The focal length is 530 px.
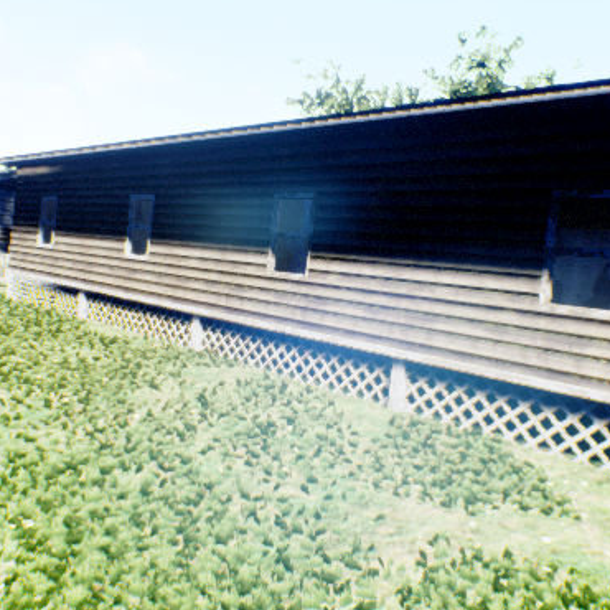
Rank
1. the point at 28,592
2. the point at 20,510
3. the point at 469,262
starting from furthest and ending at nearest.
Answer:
1. the point at 469,262
2. the point at 20,510
3. the point at 28,592

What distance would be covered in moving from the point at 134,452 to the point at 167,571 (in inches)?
82.6

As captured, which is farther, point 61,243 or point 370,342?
point 61,243

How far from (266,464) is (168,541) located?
5.78ft

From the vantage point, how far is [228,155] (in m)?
10.9

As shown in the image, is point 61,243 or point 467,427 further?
point 61,243

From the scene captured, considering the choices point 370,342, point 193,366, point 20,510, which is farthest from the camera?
point 193,366

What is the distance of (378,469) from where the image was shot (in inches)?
232

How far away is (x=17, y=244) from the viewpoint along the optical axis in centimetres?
1745

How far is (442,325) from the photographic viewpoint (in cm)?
791

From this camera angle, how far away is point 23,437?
5.75 metres

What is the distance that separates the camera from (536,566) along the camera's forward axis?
4.12 meters

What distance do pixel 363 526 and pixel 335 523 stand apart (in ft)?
0.77

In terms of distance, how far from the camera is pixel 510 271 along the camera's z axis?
7.28 meters

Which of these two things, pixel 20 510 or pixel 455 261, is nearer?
pixel 20 510

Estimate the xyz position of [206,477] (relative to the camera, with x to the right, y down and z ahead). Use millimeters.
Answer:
(-951, 1646, 5253)

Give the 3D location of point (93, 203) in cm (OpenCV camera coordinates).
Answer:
(-587, -287, 1440)

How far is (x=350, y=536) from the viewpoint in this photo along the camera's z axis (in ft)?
14.3

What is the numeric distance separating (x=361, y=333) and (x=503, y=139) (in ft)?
12.1

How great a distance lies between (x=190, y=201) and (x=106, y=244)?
3.56 meters

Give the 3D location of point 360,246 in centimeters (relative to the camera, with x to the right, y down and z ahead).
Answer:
(93, -102, 883)

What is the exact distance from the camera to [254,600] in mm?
3470

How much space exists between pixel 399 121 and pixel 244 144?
3979 mm
